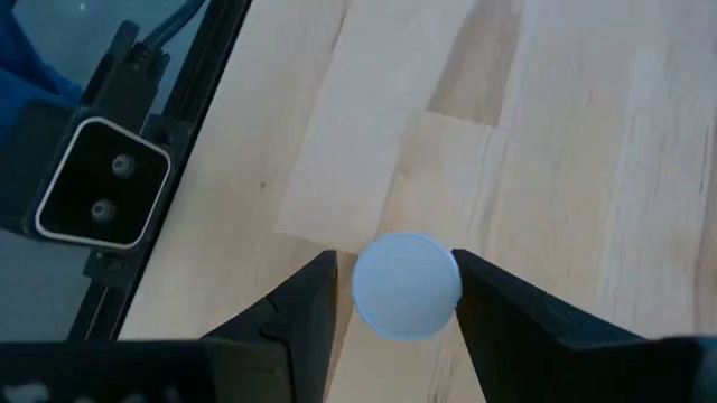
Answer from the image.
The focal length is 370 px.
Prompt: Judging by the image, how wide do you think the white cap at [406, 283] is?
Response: approx. 3 cm

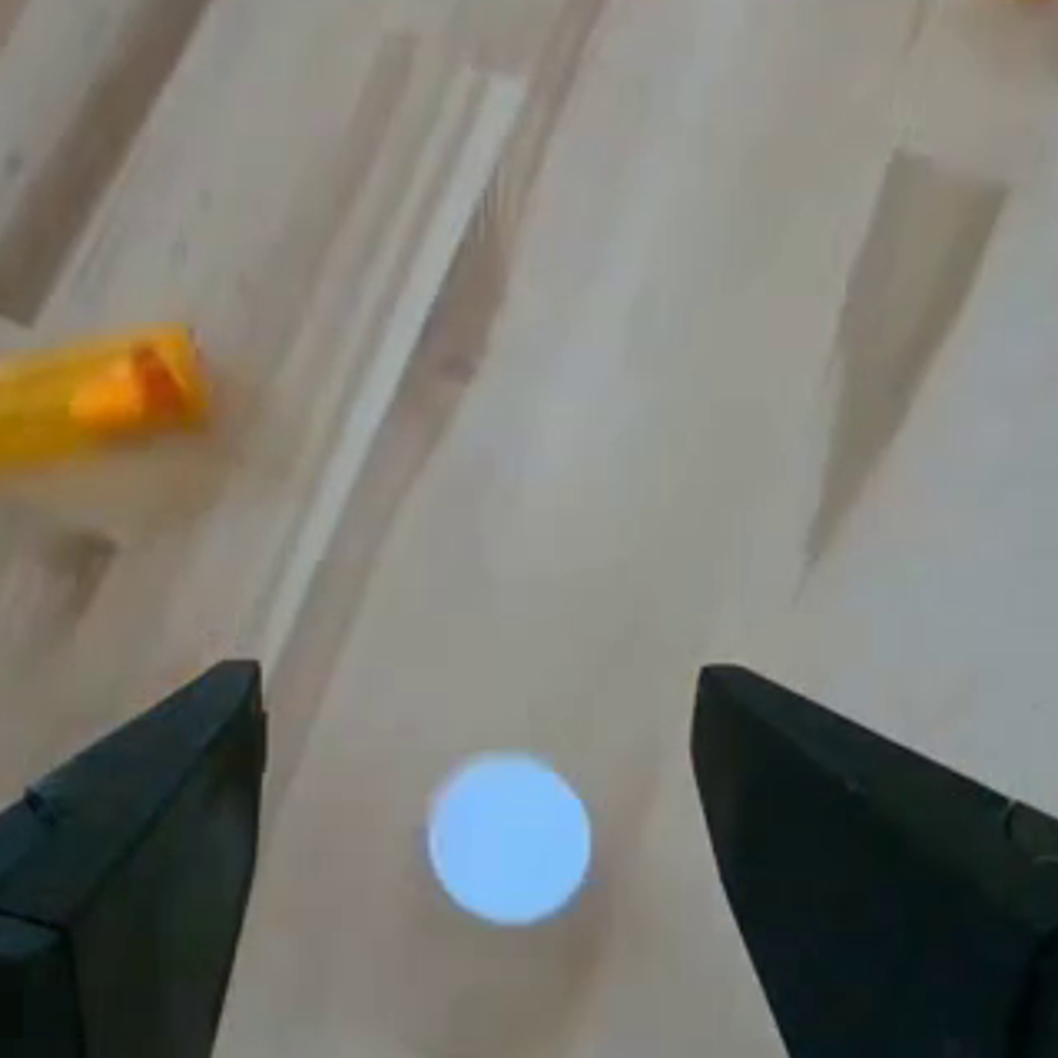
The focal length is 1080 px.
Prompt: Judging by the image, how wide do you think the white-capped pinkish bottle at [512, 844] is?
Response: approx. 3 cm

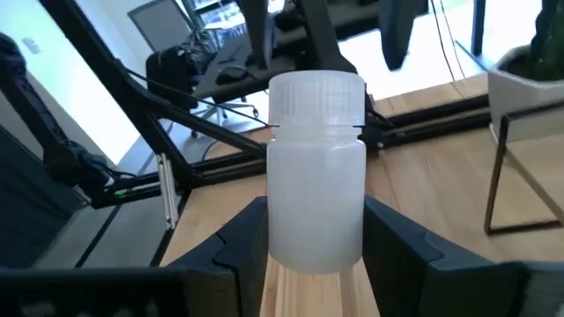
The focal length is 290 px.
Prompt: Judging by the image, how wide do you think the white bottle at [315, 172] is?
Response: approx. 3 cm

